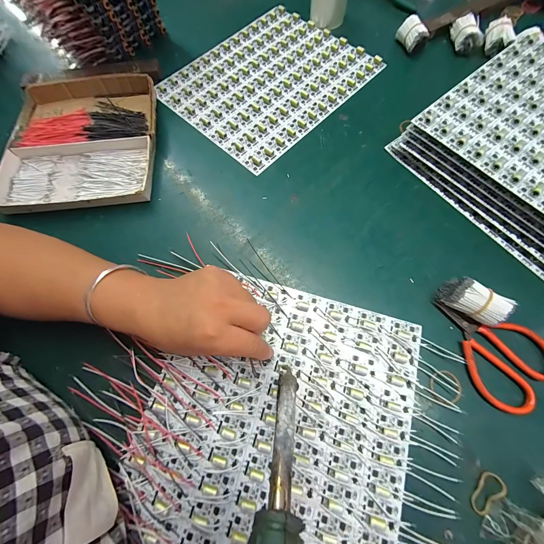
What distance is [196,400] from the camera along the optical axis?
25.8 centimetres

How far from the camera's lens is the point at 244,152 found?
0.357 meters

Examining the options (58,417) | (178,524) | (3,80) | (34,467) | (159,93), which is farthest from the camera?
(3,80)

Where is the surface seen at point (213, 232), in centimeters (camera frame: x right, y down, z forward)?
(-7.1, -4.8, 32.0)

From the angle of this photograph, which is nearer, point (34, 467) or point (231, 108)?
point (34, 467)

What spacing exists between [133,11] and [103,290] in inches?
17.64

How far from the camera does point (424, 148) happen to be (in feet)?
1.039

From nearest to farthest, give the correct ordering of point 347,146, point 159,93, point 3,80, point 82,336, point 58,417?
1. point 58,417
2. point 82,336
3. point 347,146
4. point 159,93
5. point 3,80

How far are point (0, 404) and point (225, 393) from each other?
6.27 inches

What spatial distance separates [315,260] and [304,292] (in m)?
0.041

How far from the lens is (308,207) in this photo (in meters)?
0.327

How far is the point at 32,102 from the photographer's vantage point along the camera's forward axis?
39.4 centimetres

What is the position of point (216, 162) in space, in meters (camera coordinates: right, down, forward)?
(-0.075, -0.148, 0.354)

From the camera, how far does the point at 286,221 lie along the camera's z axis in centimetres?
32.3

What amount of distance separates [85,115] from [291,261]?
0.365m

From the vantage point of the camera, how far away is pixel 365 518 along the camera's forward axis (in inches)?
8.79

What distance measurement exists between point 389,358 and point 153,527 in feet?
0.834

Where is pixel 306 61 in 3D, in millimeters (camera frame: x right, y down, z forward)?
(54, -331, 407)

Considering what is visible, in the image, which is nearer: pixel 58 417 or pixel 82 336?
pixel 58 417

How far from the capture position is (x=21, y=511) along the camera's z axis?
0.489 feet

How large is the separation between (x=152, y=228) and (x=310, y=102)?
28.6cm

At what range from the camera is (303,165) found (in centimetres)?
34.8

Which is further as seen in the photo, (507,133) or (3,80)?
(3,80)
